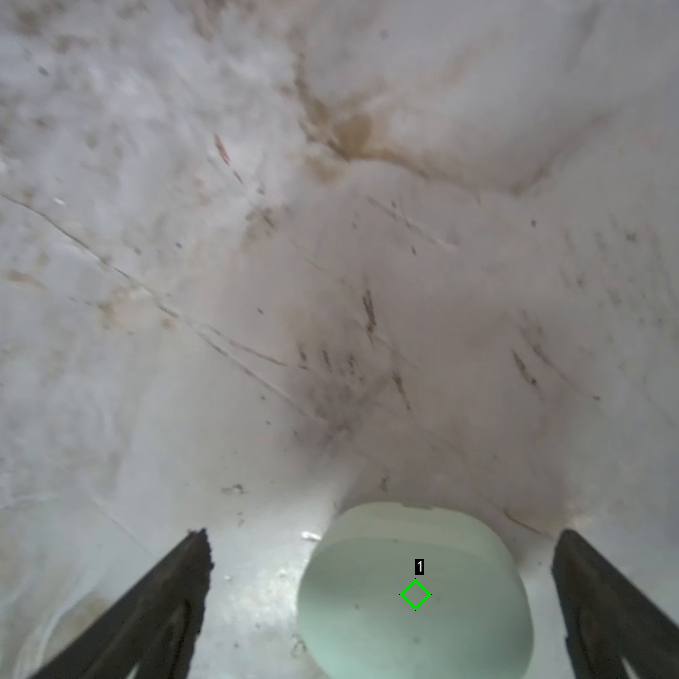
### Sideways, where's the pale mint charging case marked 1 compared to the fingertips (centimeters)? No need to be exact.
1 centimetre to the right

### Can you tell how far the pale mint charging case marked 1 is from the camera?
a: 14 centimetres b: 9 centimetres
b

